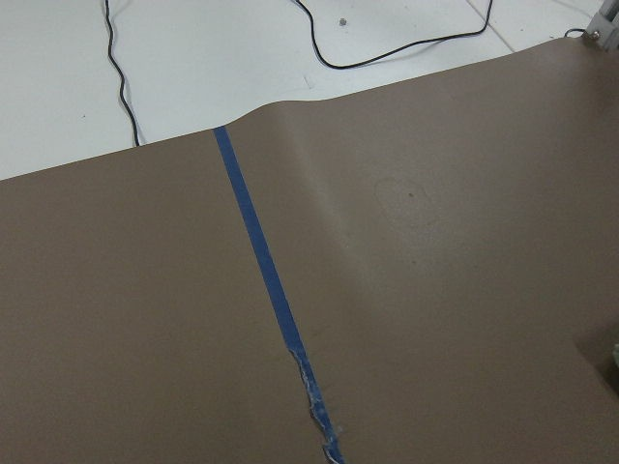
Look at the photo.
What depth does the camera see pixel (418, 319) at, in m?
about 0.292 meters
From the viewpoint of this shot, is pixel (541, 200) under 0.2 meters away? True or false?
false
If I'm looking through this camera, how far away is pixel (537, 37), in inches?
about 24.0 inches
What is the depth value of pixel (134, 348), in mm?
about 281 millimeters
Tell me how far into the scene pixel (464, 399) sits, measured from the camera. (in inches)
about 10.5 inches
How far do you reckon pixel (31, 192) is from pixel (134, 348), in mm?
about 156 millimeters
